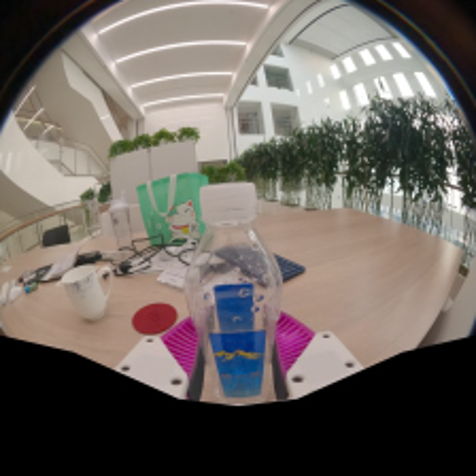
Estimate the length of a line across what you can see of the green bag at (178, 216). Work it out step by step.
True size ≈ 22.7 cm
Opposite edges: (170, 177), (183, 238)
Apparent size = √((183 − 170)² + (238 − 177)²) = 62 px
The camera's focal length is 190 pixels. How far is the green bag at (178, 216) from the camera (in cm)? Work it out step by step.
Depth = focal length × true size / apparent size = 190 × 22.7 / 62 = 69.6 cm
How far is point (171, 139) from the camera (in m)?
2.760
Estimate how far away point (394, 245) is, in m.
0.491
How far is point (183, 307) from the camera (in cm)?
32.1
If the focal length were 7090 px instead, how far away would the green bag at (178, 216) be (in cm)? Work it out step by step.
Depth = focal length × true size / apparent size = 7090 × 22.7 / 62 = 2595.9 cm
